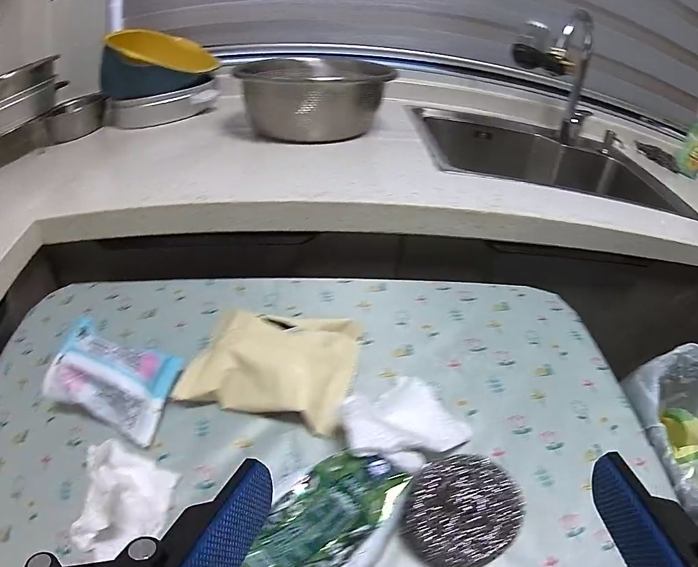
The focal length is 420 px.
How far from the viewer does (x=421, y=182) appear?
0.532m

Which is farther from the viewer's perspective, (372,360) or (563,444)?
(372,360)

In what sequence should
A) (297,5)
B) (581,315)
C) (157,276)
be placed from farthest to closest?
(297,5)
(581,315)
(157,276)

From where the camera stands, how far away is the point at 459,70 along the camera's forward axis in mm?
934

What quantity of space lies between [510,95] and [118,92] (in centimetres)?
88.5

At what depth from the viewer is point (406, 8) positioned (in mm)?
839

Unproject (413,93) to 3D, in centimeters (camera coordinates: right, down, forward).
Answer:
(13.2, -45.1, 92.0)

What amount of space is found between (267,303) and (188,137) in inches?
16.11

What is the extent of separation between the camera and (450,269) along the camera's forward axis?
1.768ft

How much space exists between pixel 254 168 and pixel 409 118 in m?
0.399

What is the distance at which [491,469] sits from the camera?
0.763ft

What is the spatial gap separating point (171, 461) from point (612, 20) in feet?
4.212

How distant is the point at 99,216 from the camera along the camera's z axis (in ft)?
1.508

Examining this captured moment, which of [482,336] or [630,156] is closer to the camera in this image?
[482,336]

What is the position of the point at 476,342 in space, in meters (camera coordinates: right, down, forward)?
(0.122, 0.056, 0.392)

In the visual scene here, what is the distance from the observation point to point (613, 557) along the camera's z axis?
0.209m

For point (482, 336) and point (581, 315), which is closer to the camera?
point (482, 336)

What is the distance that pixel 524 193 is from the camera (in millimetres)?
543

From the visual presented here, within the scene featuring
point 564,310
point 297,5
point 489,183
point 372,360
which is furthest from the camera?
point 297,5

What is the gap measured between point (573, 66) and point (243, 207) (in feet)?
1.945

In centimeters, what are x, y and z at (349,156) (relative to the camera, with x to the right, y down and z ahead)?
(-0.4, -18.3, 59.4)

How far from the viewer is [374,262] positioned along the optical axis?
1.744 ft

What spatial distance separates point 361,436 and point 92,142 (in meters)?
0.788
